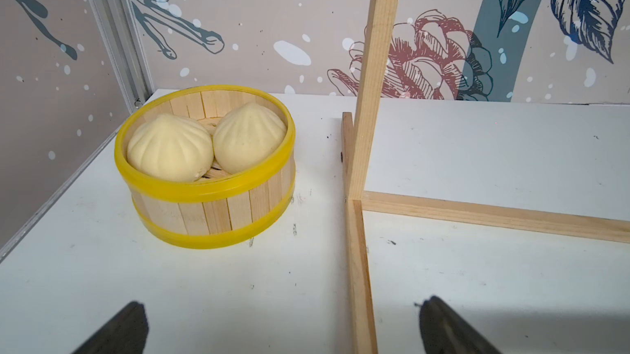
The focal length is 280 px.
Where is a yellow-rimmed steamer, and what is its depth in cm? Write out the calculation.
Pixel: (218, 215)
Edges: (131, 192), (295, 138)
Apparent size = √((295 − 131)² + (192 − 138)²) = 173 px
True size ≈ 13.8 cm
Depth = focal length × true size ÷ apparent size = 280 × 13.8 ÷ 173 = 22.3 cm
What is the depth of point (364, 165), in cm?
22.1
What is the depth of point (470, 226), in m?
0.250
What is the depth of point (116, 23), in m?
0.417
